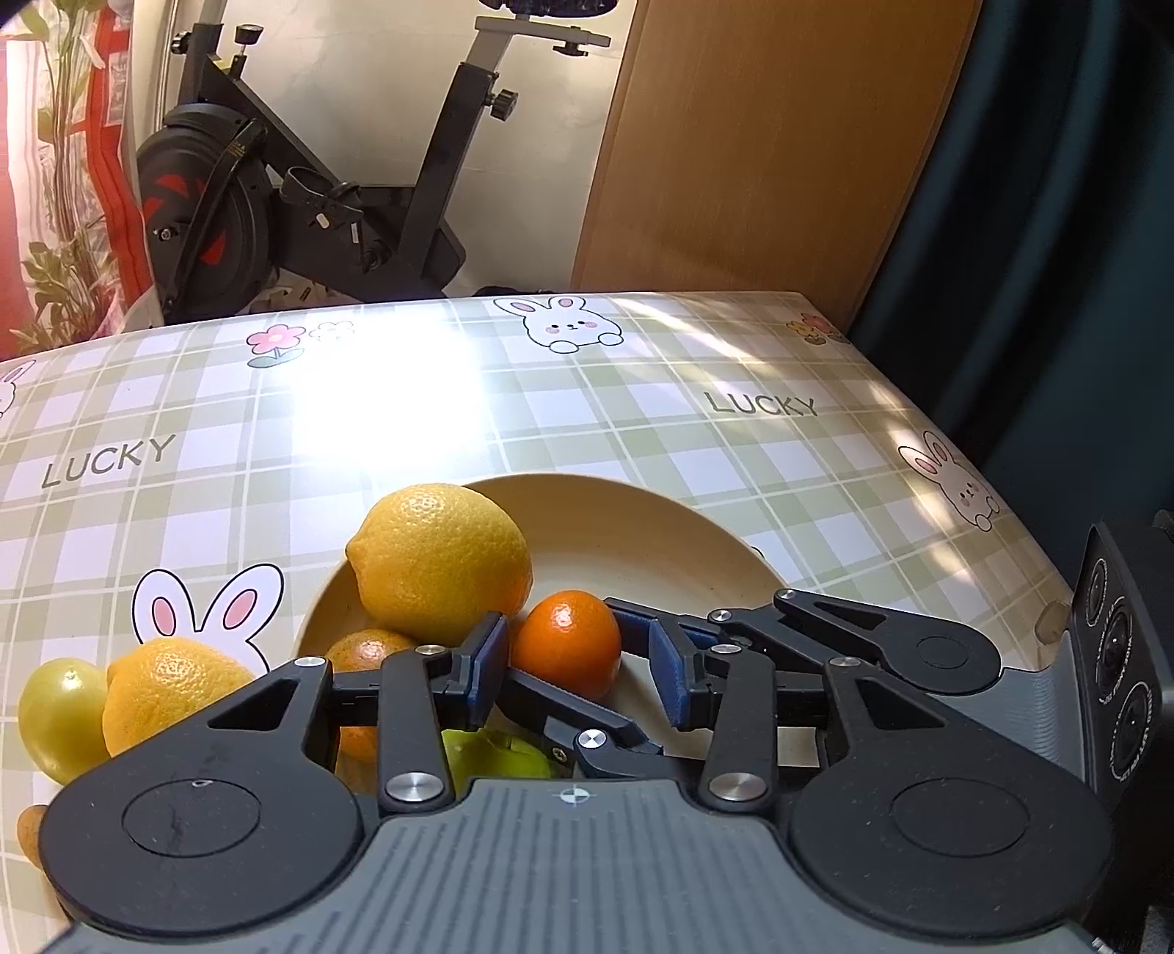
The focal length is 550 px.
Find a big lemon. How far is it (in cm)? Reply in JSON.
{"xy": [441, 562], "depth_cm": 16.3}
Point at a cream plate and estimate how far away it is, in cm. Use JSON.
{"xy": [661, 529], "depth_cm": 23.4}
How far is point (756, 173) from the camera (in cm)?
44.7
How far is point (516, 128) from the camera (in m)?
1.011
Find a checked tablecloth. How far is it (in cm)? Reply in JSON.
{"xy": [661, 412], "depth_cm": 32.4}
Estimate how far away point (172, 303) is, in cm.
91.1
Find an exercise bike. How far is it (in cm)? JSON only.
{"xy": [294, 184], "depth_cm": 61.0}
